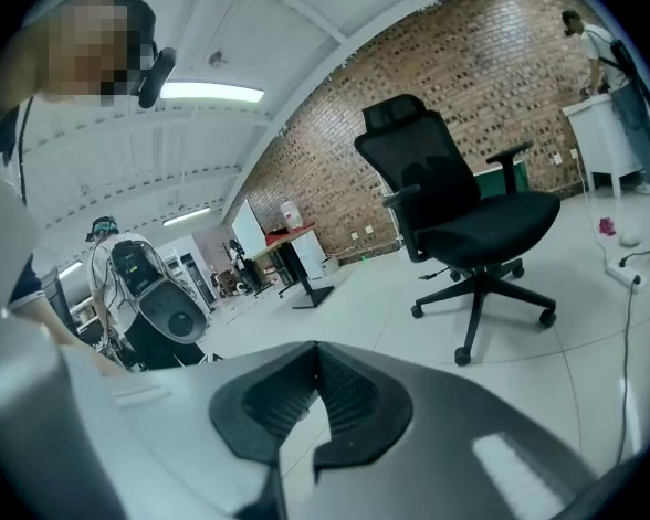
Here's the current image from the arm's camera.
[request] Please report the distance between the lens and pixel (231, 142). In cm, please.
[reply] About 241 cm.
[request] Could you estimate how far pixel (447, 253) is from the camera (cm)?
[reply] About 41 cm.
[request] Next, the distance between pixel (231, 142) and pixel (447, 253). In cm, please.
[reply] About 352 cm.
[request] At what distance from the camera does pixel (175, 180) appear (cm)?
[reply] About 223 cm.
[request] how far away is pixel (425, 315) from the camera in this shot
In cm, please.
[reply] About 81 cm.
[request] What distance separates pixel (356, 252) from the camera (cm)?
[reply] About 240 cm.
[request] How far apart, point to point, are pixel (356, 252) and pixel (234, 158) (cm)?
[reply] About 307 cm.
[request] Tell me the distance between the camera and pixel (234, 158). In cm, please.
[reply] About 288 cm.
